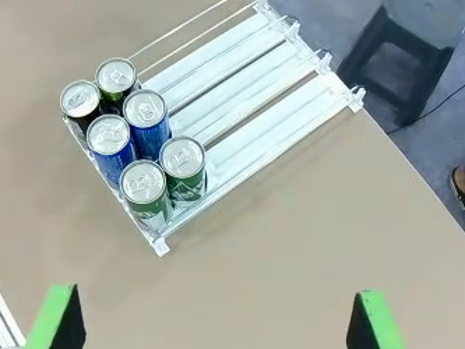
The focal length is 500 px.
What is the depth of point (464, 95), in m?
1.780
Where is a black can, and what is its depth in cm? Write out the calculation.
Pixel: (78, 98)
Opposite edges: (67, 118), (100, 94)
Size in the image = √((100 - 67)² + (118 - 94)²) = 41 px
Physical size ≈ 5.0 cm
Distance = focal length · physical size / size in the image = 500 · 5.0 / 41 = 61.0 cm
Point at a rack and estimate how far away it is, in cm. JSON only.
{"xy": [253, 91], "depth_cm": 74.9}
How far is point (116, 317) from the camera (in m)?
0.637
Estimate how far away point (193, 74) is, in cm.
76.0
